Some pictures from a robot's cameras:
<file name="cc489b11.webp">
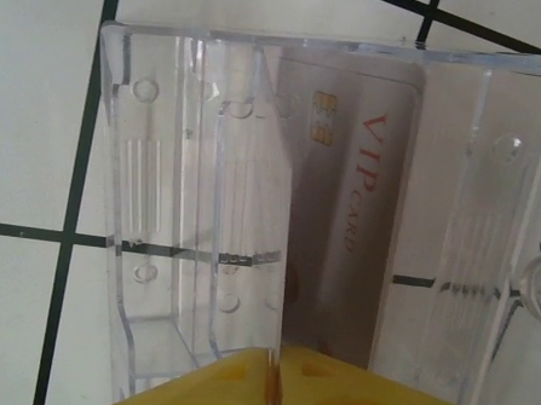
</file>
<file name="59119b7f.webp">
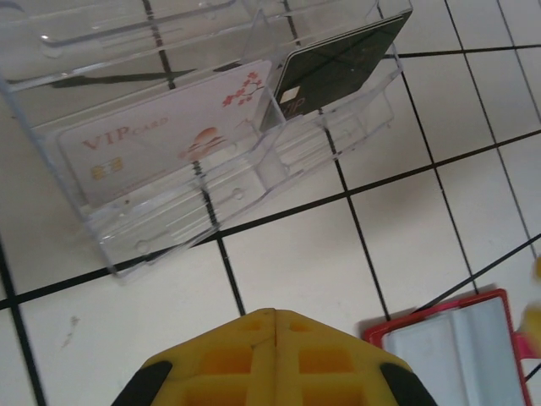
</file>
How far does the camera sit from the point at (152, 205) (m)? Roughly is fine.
0.18
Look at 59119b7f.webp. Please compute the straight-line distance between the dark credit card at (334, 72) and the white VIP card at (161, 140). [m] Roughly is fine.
0.10
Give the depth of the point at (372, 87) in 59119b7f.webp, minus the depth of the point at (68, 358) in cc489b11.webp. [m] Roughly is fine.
0.10
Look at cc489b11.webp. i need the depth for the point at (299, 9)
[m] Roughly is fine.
0.15
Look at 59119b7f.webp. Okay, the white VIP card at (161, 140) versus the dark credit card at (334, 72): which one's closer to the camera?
white VIP card
